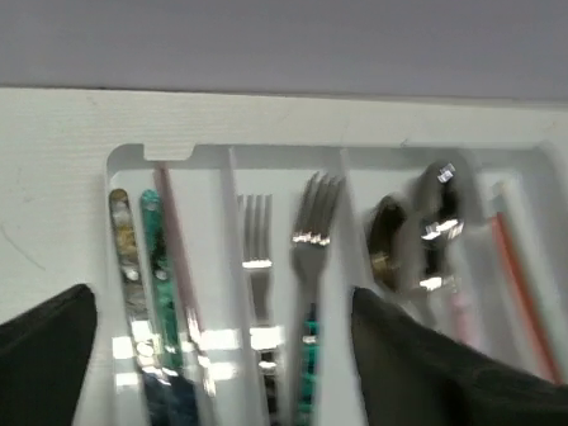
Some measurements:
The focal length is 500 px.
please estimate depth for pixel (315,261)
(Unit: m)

Maybe 0.34 m.

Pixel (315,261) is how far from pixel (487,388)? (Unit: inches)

Just about 10 in.

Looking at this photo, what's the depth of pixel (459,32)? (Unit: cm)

36 cm from the camera.

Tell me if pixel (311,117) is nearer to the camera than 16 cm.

No

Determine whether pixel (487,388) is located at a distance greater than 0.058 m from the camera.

Yes

